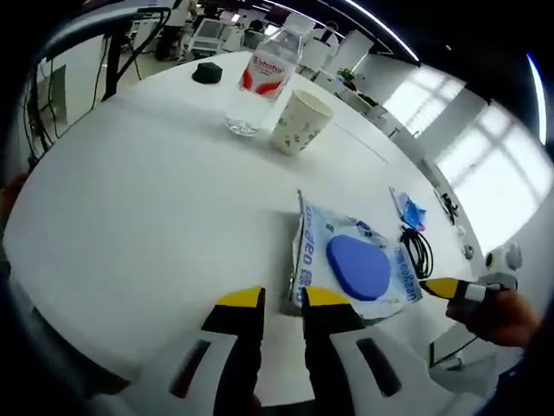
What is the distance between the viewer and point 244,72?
0.167 metres

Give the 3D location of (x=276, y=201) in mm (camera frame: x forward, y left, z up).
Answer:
(196, 7, 6)

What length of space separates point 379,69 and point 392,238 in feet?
20.683

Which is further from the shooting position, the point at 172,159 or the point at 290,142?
the point at 290,142

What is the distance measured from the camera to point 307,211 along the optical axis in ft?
0.629

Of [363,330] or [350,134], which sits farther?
[350,134]

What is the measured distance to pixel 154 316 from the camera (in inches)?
3.29

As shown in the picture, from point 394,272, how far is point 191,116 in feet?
1.160

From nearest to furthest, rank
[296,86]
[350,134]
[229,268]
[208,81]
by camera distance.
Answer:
[229,268]
[208,81]
[350,134]
[296,86]

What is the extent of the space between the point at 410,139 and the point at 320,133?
1.946 m

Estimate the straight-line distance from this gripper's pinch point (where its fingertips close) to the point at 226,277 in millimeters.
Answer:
41

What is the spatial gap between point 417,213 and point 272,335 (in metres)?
0.481

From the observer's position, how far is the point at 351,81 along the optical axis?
9.352 feet

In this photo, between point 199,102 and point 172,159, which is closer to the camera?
point 172,159

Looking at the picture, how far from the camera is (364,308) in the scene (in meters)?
0.161

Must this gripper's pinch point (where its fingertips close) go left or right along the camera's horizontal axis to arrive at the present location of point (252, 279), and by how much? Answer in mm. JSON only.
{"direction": "left", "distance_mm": 22}

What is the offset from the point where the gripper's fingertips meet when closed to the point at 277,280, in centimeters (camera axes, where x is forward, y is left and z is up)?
(2.2, 0.2, -1.1)

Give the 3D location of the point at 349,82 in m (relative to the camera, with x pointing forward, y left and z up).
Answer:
(2.846, -1.301, 2.445)

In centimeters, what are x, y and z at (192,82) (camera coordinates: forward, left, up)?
(26.4, 17.7, 24.1)

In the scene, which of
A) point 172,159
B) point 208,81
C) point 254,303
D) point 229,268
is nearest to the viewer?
point 254,303

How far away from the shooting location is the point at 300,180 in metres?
0.237

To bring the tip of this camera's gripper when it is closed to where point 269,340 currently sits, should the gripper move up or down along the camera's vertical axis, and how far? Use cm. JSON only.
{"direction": "down", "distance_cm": 5.1}

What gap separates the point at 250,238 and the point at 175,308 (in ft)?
0.285

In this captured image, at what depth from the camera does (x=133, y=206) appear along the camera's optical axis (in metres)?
0.115

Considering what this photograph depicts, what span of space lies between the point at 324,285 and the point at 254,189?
0.118 m

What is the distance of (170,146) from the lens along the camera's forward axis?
0.166 m

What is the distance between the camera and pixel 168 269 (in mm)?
107
